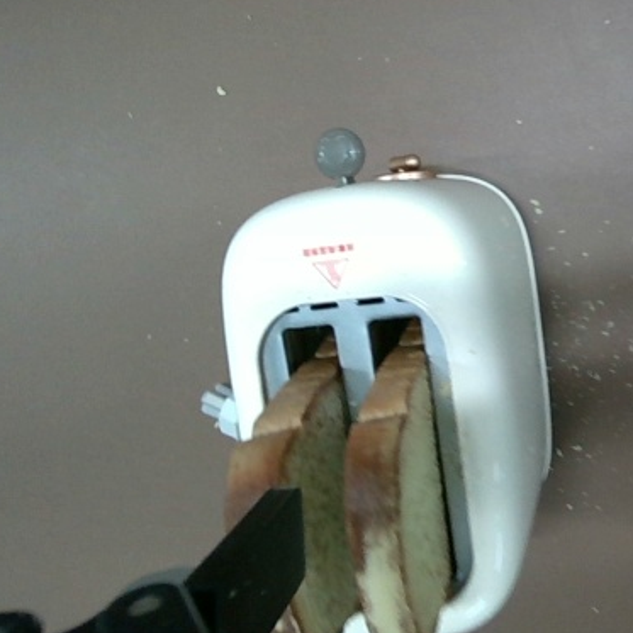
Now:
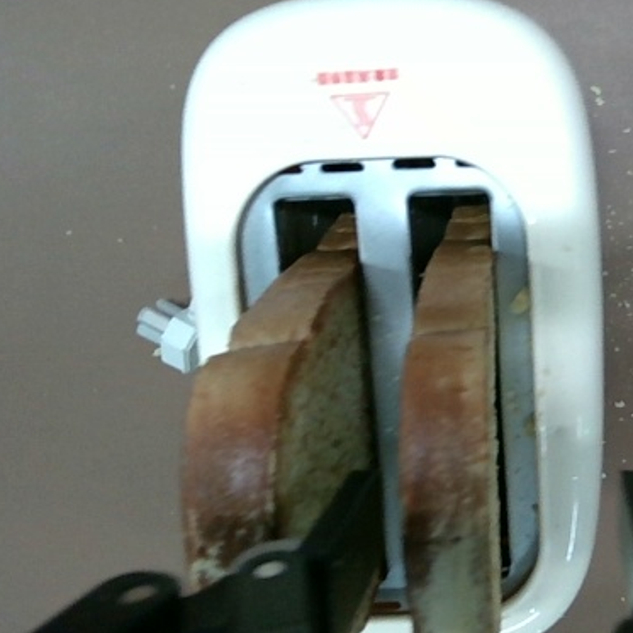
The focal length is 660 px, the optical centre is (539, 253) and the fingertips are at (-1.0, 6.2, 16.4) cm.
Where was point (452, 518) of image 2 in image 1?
[375, 532]
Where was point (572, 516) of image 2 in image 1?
[497, 536]
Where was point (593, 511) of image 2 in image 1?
[519, 533]
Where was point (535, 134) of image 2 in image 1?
[445, 278]
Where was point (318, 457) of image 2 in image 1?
[310, 500]
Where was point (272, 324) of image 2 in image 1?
[277, 418]
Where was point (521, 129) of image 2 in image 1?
[435, 275]
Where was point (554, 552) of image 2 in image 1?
[484, 562]
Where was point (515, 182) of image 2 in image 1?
[434, 310]
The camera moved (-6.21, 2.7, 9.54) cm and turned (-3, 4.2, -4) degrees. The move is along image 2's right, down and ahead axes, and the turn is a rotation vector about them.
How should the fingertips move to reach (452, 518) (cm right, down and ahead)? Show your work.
Match in image 1: (375, 532)
Lens distortion: small
With the camera's turn undone = (375, 532) rotated by (3, -4.2, 4) degrees = (308, 484)
Shift in x = 308 - 452 = -144 px
Pixels from centre = 308 - 539 = -231 px
Depth = (focal length * move right - pixels from centre * move ahead) / shift = (660 * (-6.21) - (-231) * 9.54) / (-144) = (-4098.6 - (-2203.74)) / (-144) = -1894.86 / (-144) = 13.2 cm
Right of the camera = (x - centre x) * depth / focal length = (452 - 539) * 13.2 / 660 = -1.7 cm
Down from the camera = (y - centre y) * depth / focal length = (518 - 253) * 13.2 / 660 = 5.3 cm
From the fingertips = (right, down, depth) - fingertips = (-1.7, 5.3, 13.2) - (-1.0, 6.2, 16.4) = (-0.7, -0.9, -3.2) cm
Between the fingers? maybe
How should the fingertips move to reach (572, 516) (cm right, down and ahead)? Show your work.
Match in image 1: (497, 536)
Lens distortion: small
With the camera's turn undone = (497, 536) rotated by (3, -4.2, 4) degrees = (431, 493)
Shift in x = 431 - 572 = -141 px
Pixels from centre = 431 - 539 = -108 px
Depth = (focal length * move right - pixels from centre * move ahead) / shift = (660 * (-6.21) - (-108) * 9.54) / (-141) = (-4098.6 - (-1030.32)) / (-141) = -3068.28 / (-141) = 21.8 cm
Right of the camera = (x - centre x) * depth / focal length = (572 - 539) * 21.8 / 660 = 1.1 cm
Down from the camera = (y - centre y) * depth / focal length = (516 - 253) * 21.8 / 660 = 8.7 cm
From the fingertips = (right, down, depth) - fingertips = (1.1, 8.7, 21.8) - (-1.0, 6.2, 16.4) = (2.1, 2.5, 5.4) cm
Between the fingers? no
